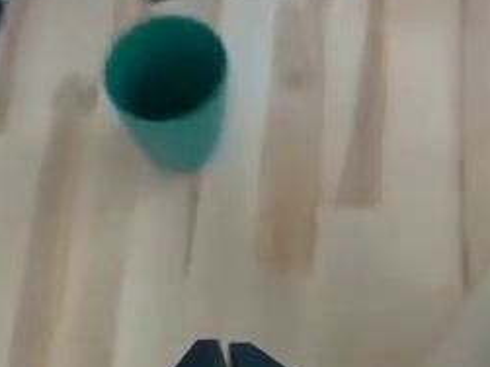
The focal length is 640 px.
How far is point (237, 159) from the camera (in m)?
0.47
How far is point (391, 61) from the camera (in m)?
0.48
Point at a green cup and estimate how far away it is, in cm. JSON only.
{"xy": [166, 67], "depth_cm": 43.1}
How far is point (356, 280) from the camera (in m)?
0.44
